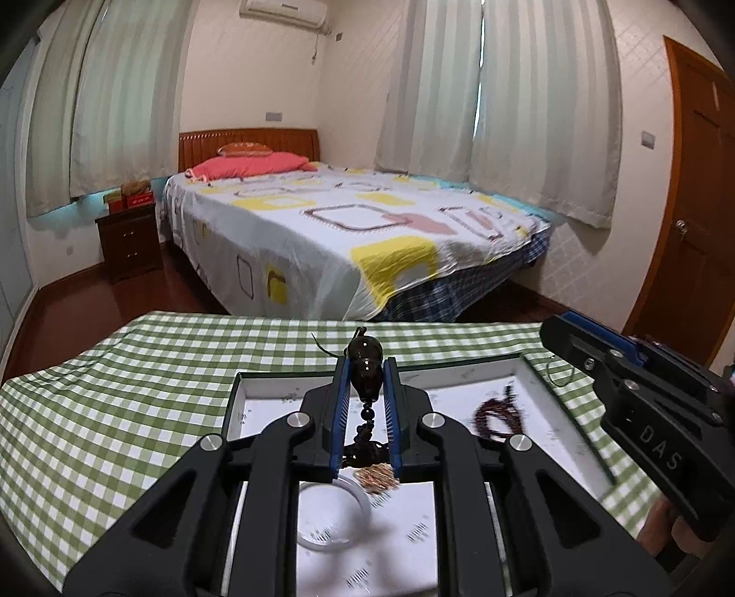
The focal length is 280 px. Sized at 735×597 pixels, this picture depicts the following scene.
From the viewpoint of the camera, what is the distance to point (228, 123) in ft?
6.115

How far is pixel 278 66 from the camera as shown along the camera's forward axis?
189.1 centimetres

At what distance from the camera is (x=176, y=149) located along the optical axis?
155.4cm

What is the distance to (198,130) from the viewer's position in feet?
5.571

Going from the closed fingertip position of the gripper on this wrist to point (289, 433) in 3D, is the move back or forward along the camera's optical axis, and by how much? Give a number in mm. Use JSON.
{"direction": "back", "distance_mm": 59}

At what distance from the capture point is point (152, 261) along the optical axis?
5.106 feet

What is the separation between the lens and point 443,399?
0.290m

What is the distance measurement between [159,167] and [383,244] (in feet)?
6.753

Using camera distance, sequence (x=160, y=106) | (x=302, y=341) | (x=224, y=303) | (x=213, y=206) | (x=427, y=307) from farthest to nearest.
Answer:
1. (x=160, y=106)
2. (x=224, y=303)
3. (x=213, y=206)
4. (x=427, y=307)
5. (x=302, y=341)

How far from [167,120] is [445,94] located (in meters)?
1.993

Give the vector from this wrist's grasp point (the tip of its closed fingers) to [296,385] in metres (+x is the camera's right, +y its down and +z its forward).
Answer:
(-0.071, 0.055, 0.140)

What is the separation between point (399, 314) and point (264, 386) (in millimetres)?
360

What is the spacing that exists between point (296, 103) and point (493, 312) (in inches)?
99.60

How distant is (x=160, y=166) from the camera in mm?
1520

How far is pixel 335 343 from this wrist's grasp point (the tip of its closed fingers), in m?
0.271

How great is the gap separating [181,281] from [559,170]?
7.603ft

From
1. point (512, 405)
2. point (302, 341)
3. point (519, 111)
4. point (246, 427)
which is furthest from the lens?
point (519, 111)

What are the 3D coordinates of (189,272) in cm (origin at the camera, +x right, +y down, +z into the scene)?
(-117.3, -16.1, 160.3)

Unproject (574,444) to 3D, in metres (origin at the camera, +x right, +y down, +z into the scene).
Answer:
(0.216, 0.154, 0.206)

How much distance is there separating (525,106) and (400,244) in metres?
1.429

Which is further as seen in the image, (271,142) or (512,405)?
(271,142)

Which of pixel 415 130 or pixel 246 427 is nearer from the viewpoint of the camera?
pixel 246 427

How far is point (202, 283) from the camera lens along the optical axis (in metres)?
1.493

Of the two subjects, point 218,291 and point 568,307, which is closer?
point 218,291

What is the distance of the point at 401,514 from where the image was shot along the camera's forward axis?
17.4 cm

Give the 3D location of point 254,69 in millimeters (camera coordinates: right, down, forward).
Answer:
(-1004, -2025, 1754)

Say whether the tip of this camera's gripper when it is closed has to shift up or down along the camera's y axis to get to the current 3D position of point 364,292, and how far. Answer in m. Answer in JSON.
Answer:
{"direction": "up", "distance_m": 0.042}
